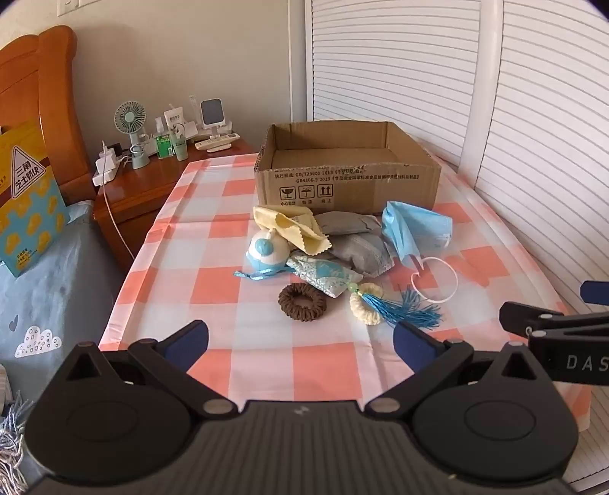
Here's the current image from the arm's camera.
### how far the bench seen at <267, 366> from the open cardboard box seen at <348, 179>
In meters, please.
0.246 meters

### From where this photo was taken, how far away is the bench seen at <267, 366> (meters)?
0.235 meters

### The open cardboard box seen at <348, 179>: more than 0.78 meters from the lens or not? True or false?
false

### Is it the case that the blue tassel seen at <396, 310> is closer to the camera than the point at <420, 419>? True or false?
false

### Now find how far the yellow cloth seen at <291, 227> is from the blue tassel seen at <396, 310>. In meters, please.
0.136 meters

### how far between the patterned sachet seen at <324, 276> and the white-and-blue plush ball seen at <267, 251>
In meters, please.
0.064 meters

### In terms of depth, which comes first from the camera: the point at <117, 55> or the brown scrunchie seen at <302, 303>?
the brown scrunchie seen at <302, 303>

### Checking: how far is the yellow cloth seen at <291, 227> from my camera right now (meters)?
0.295 meters

